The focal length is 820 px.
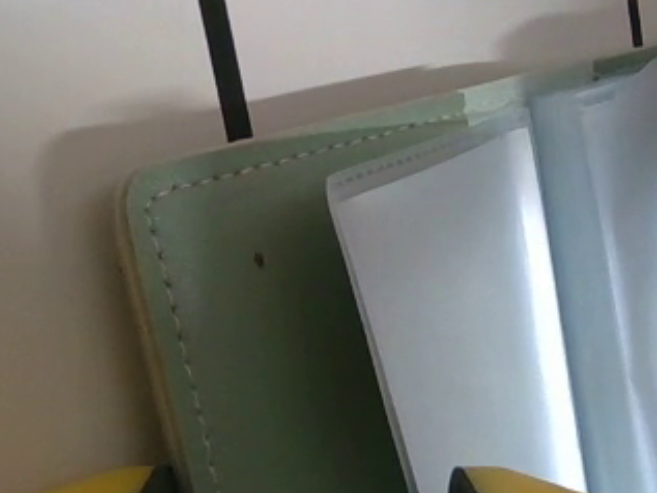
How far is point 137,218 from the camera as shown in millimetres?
89

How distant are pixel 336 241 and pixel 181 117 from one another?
0.085 feet

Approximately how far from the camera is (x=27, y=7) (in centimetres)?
8.5

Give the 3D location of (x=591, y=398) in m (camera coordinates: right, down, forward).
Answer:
(0.045, 0.026, 0.142)

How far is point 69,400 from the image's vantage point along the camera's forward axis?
0.090 m

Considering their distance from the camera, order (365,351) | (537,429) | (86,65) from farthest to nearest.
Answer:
(537,429) > (365,351) > (86,65)

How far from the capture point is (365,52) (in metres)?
0.117

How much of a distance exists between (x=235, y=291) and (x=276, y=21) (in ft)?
0.118

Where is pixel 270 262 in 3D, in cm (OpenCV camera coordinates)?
(-0.7, 0.2, 10.1)

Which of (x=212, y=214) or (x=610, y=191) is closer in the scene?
(x=212, y=214)

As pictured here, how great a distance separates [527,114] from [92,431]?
0.266ft

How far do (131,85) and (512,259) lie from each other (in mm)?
64

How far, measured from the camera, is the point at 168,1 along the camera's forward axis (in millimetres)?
96

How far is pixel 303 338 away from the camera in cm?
10.4

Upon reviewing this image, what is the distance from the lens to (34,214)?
86mm

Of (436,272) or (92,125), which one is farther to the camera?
(436,272)

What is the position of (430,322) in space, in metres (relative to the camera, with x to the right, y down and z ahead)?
(0.014, 0.010, 0.114)

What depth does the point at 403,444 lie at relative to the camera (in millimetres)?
110

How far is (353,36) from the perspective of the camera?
0.115 meters

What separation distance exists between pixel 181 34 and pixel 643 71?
92mm

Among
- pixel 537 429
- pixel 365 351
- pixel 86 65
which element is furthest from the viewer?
pixel 537 429

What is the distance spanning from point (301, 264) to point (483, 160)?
3.5 centimetres

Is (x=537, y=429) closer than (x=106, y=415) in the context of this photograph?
No
